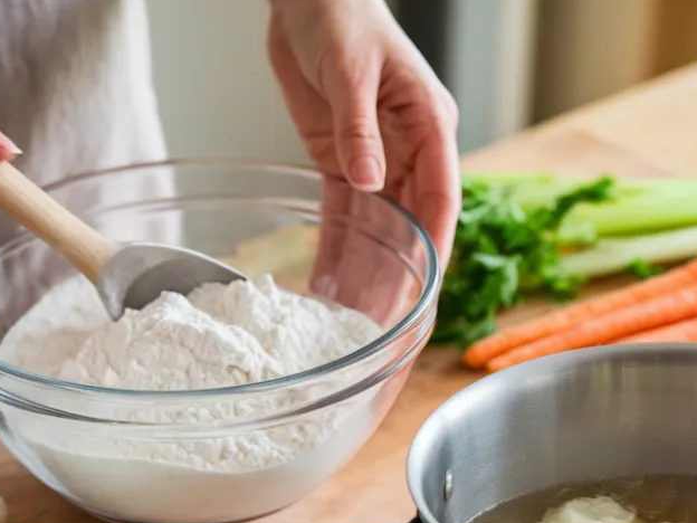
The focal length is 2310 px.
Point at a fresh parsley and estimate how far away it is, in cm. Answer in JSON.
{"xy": [505, 256], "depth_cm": 135.5}
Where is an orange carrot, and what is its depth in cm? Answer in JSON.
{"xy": [659, 312], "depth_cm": 132.3}
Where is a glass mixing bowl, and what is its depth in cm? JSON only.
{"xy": [191, 426], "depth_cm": 108.1}
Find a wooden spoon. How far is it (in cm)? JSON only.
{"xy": [78, 237], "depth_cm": 115.4}
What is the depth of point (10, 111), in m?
1.28
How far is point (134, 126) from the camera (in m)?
1.35
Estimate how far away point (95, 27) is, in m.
1.30
